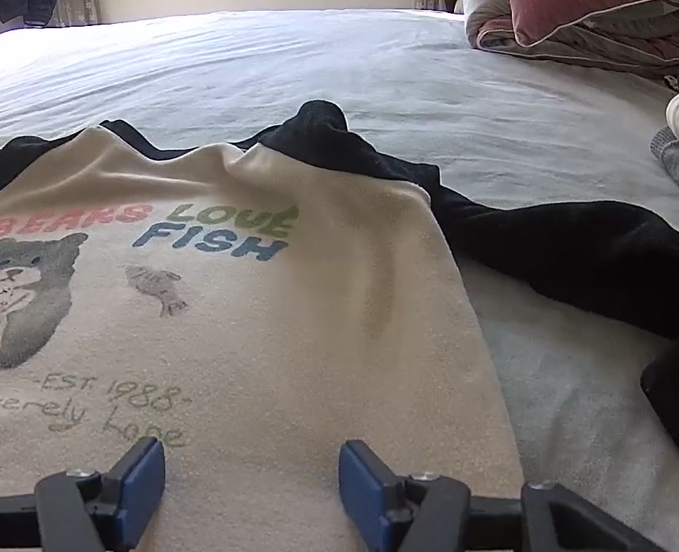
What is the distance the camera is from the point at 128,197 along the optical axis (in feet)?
0.875

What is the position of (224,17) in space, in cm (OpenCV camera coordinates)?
(-27.0, -66.9, 125.1)

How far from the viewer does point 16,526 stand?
7.4cm

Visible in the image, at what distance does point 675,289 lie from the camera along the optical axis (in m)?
0.189

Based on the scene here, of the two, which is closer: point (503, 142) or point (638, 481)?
point (638, 481)

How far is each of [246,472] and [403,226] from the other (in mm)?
129

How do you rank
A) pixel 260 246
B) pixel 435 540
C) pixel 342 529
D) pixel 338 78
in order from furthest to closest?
1. pixel 338 78
2. pixel 260 246
3. pixel 342 529
4. pixel 435 540

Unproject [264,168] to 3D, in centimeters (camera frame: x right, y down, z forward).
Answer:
(-3.6, -5.4, 26.3)

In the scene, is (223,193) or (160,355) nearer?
(160,355)

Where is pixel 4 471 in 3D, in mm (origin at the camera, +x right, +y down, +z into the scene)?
(-93, 54, 123)

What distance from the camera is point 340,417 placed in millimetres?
147

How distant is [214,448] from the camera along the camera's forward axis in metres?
0.137

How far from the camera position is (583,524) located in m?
0.078

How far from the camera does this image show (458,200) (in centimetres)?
26.5

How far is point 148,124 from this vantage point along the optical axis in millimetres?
451

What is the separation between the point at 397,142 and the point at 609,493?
0.306m

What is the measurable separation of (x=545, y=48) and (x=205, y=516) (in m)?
0.826

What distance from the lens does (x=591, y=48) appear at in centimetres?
77.7

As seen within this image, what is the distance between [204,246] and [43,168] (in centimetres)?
17.6

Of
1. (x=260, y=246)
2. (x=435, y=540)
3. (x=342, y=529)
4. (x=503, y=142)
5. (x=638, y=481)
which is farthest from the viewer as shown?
(x=503, y=142)

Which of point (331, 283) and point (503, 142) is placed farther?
point (503, 142)

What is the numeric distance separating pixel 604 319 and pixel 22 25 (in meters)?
2.571

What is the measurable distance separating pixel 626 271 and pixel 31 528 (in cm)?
22.0
